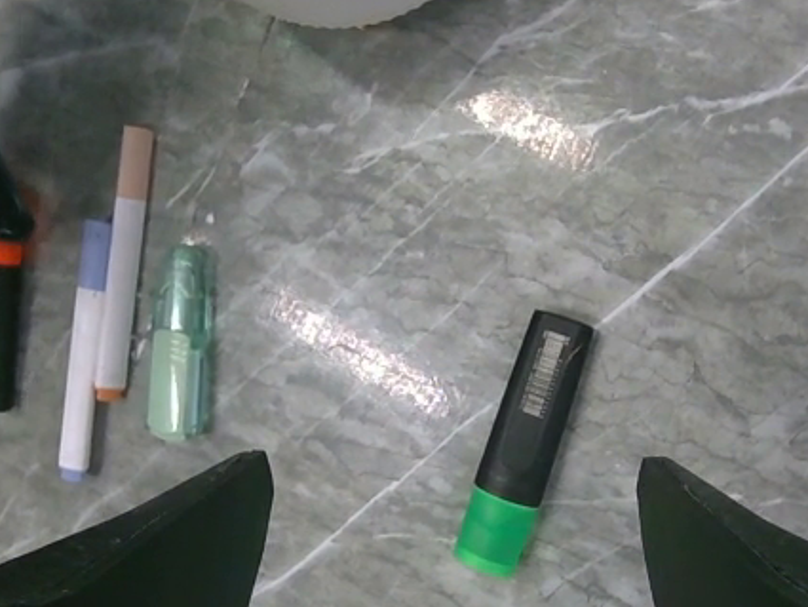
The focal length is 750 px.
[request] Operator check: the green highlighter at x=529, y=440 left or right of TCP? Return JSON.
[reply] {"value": "right"}
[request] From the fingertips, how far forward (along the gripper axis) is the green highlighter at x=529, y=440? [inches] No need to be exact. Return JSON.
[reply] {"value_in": 3}
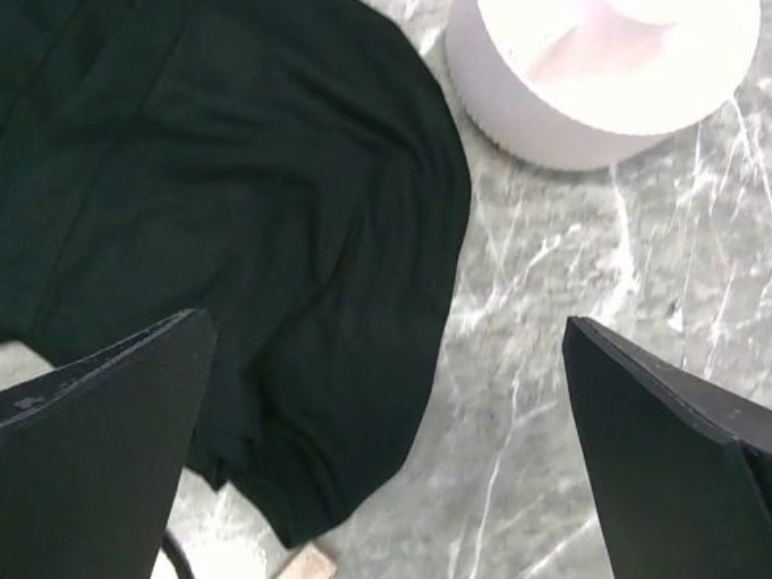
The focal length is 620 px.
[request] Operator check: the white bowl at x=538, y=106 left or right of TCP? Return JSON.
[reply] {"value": "right"}
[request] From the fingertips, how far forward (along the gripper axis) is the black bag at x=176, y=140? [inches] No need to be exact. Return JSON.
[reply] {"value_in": 6}
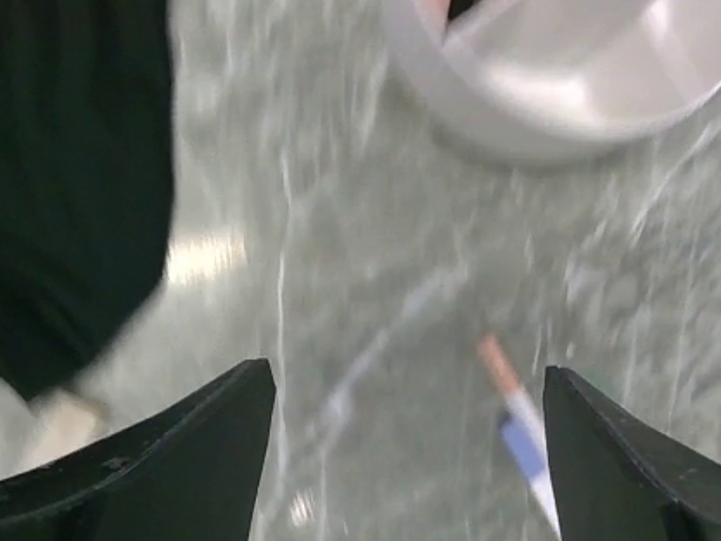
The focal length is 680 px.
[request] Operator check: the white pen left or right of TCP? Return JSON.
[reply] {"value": "right"}
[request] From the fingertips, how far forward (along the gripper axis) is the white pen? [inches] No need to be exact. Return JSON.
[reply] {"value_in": 3}
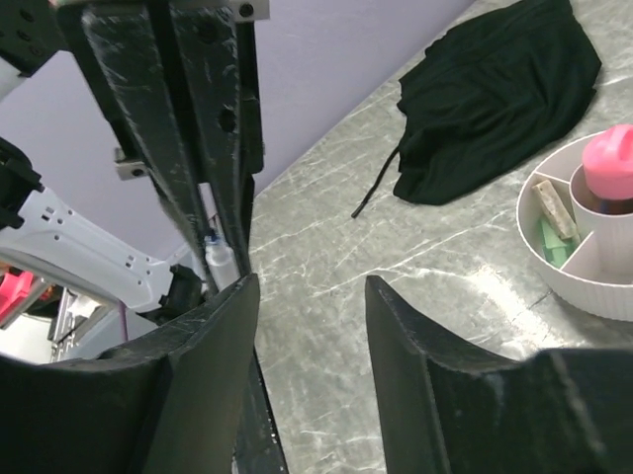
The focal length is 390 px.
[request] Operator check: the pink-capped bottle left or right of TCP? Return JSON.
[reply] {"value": "right"}
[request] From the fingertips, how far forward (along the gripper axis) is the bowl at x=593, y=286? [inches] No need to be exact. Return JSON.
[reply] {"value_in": 3}
